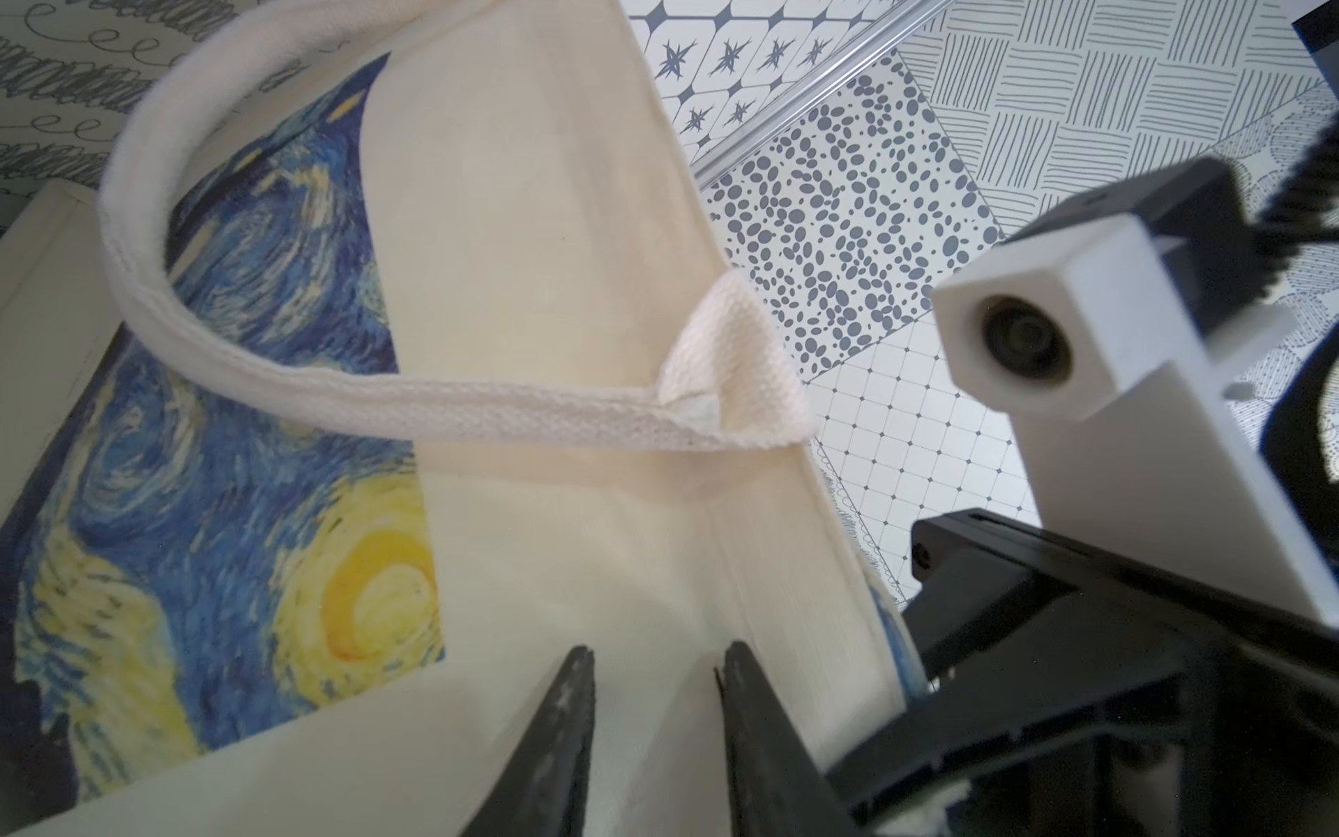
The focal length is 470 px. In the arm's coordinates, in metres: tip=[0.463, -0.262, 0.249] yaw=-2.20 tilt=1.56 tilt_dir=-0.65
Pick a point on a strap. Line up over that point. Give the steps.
Strap: pixel (727, 399)
Where the gripper would land: (660, 672)
Error right in the picture ≈ -0.027 m, ignoring height (the point only appears right of the landing spot because of the viewpoint)
Error up in the picture ≈ 0.026 m
Picture right, in the arm's axes = (cos(yaw), sin(yaw)) = (cos(-2.20), sin(-2.20)) = (-0.589, -0.808)
Picture up, in the arm's axes = (-sin(yaw), cos(yaw)) = (0.808, -0.589)
Move = error right * picture right + error up * picture up = -0.027 * (-0.589, -0.808) + 0.026 * (0.808, -0.589) = (0.037, 0.007) m
Target = tip + move = (0.463, -0.262) + (0.037, 0.007) = (0.500, -0.255) m
Length of the move = sqrt(0.037^2 + 0.007^2) = 0.038 m
Lined up already (within 0.02 m)? 0.038 >= 0.02, so no
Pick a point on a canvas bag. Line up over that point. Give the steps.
Canvas bag: pixel (560, 289)
Where the gripper would land: (660, 672)
Error right in the picture ≈ -0.061 m
Error up in the picture ≈ 0.052 m
Picture right, in the arm's axes = (cos(yaw), sin(yaw)) = (cos(-2.20), sin(-2.20)) = (-0.589, -0.808)
Picture up, in the arm's axes = (-sin(yaw), cos(yaw)) = (0.808, -0.589)
Move = error right * picture right + error up * picture up = -0.061 * (-0.589, -0.808) + 0.052 * (0.808, -0.589) = (0.078, 0.019) m
Target = tip + move = (0.463, -0.262) + (0.078, 0.019) = (0.541, -0.243) m
Length of the move = sqrt(0.078^2 + 0.019^2) = 0.080 m
Lined up already (within 0.02 m)? 0.080 >= 0.02, so no
